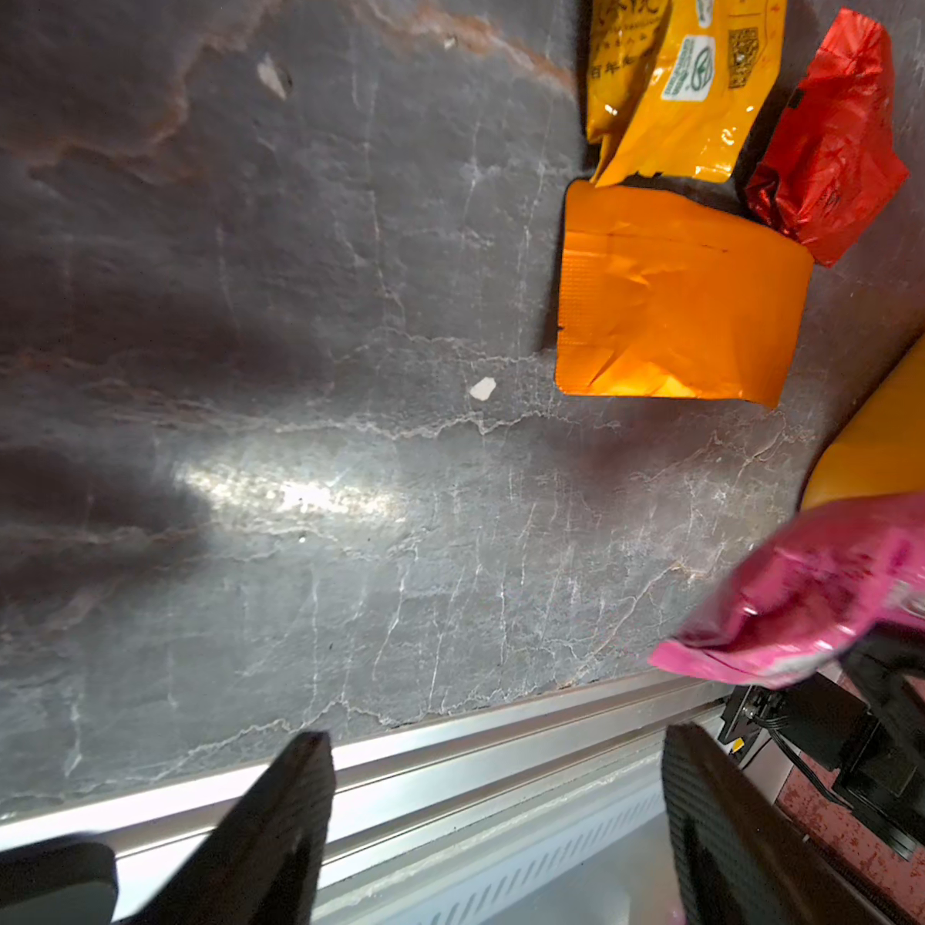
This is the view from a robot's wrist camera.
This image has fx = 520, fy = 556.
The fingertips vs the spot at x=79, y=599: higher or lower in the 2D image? lower
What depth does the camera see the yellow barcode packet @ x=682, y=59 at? 11.7 cm
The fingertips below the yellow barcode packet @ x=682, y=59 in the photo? yes
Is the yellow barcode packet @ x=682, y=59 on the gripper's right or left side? right
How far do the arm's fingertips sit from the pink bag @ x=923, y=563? 12.5 cm
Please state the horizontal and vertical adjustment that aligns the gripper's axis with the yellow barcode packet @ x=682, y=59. right 4.2 cm / up 11.0 cm
